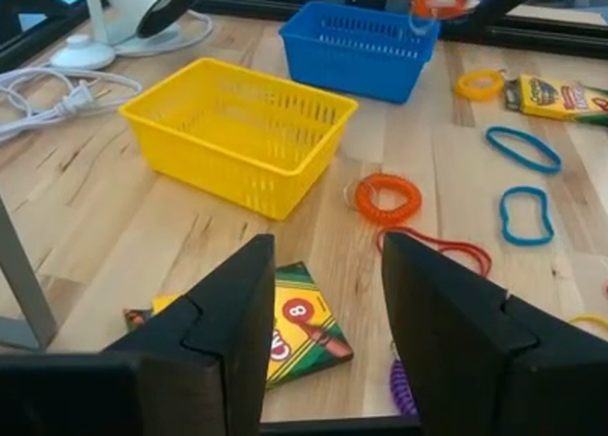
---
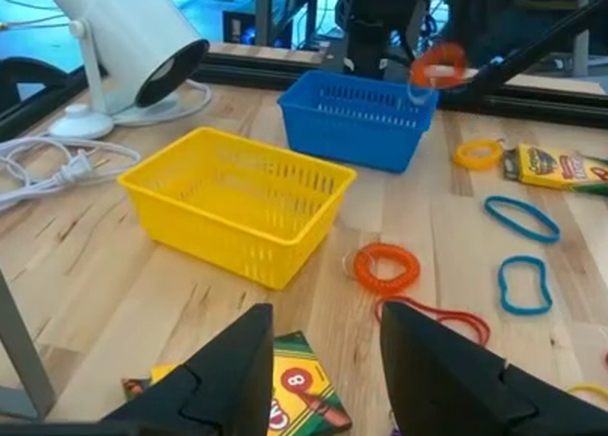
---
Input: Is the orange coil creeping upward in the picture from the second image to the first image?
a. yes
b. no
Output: a. yes
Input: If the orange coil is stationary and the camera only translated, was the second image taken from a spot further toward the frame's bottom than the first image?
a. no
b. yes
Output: a. no
